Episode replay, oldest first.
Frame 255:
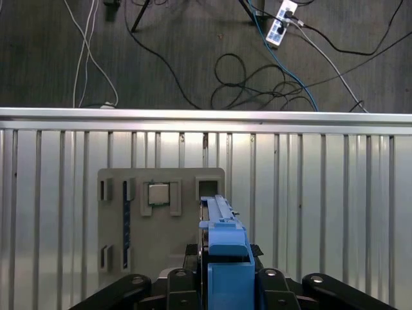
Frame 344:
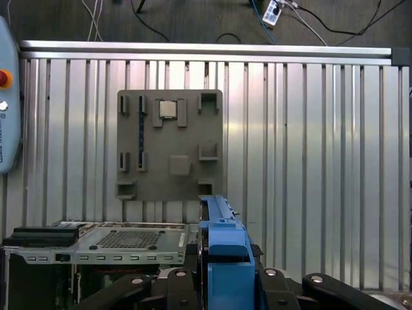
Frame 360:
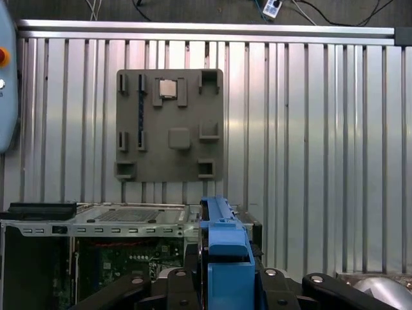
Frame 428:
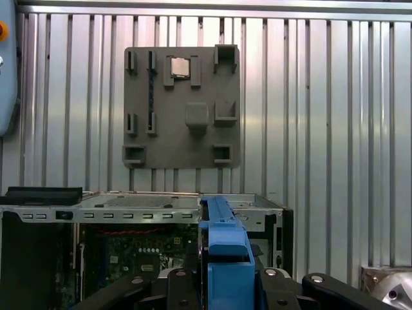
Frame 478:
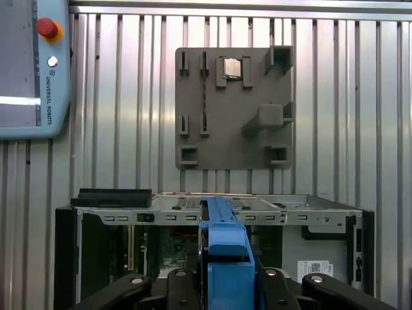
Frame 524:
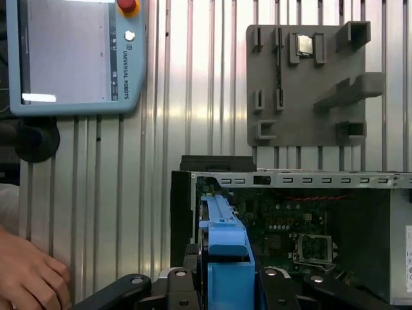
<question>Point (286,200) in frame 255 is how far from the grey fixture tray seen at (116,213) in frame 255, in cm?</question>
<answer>Approximately 28.2 centimeters.</answer>
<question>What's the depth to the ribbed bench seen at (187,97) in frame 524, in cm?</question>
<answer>Approximately 46.0 centimeters.</answer>
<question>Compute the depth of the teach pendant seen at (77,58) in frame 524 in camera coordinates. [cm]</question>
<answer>Approximately 42.6 centimeters.</answer>
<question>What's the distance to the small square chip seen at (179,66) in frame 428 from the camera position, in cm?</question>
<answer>Approximately 44.8 centimeters.</answer>
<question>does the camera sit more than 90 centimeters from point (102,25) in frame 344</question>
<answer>Yes.</answer>
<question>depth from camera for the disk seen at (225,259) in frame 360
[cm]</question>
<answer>Approximately 12.0 centimeters.</answer>
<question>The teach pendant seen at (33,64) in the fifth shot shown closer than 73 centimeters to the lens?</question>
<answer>Yes.</answer>
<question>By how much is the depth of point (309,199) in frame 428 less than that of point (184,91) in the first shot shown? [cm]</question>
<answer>81.0 centimeters.</answer>
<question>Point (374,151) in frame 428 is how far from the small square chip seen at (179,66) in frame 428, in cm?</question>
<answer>Approximately 39.0 centimeters.</answer>
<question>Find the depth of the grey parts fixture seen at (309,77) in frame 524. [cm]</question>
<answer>Approximately 45.4 centimeters.</answer>
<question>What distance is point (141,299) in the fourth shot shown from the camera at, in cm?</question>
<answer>Approximately 10.5 centimeters.</answer>
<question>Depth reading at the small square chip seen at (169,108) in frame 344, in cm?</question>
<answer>Approximately 49.5 centimeters.</answer>
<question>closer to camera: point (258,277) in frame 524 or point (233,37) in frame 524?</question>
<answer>Point (258,277) in frame 524.</answer>
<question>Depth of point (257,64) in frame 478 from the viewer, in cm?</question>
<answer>Approximately 45.5 centimeters.</answer>
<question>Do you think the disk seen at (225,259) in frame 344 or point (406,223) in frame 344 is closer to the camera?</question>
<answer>The disk seen at (225,259) in frame 344.</answer>
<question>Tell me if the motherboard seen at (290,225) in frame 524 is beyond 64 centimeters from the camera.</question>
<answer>No.</answer>
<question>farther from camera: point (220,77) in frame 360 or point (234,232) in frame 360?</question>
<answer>Point (220,77) in frame 360.</answer>
